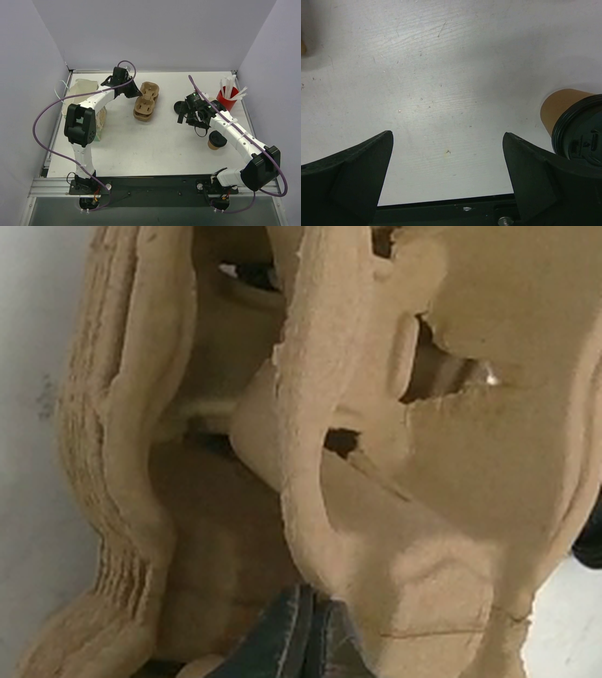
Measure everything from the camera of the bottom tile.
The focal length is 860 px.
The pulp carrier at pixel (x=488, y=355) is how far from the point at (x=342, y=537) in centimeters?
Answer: Around 7.3 cm.
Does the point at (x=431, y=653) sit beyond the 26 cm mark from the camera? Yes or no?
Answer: No.
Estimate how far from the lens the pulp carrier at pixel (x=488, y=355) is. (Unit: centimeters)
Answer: Around 20.1 cm.
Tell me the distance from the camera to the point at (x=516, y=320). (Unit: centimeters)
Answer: Around 19.5 cm.
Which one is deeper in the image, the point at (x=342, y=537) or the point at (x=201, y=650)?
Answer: The point at (x=201, y=650).
